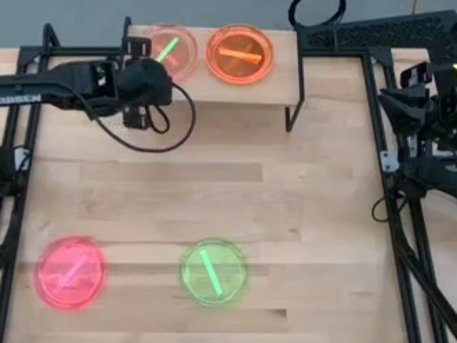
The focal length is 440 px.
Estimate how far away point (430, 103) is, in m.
0.732
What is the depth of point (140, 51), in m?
0.821
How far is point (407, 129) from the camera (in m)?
0.711
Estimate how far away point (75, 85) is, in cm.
69.1
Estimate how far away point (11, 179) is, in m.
0.934
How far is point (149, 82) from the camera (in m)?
0.710
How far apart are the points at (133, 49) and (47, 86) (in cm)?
19.5
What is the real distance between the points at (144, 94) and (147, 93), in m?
0.006
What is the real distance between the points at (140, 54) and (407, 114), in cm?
47.2
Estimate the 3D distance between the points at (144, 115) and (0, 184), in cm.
35.0
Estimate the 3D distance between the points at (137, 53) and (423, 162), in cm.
51.9
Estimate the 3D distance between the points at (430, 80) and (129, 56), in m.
0.531
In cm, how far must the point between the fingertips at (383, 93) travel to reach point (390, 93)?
1.4
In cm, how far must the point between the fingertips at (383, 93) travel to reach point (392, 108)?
2.9
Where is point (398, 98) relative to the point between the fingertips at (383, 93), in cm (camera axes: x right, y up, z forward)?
3.3, -0.8, 1.9
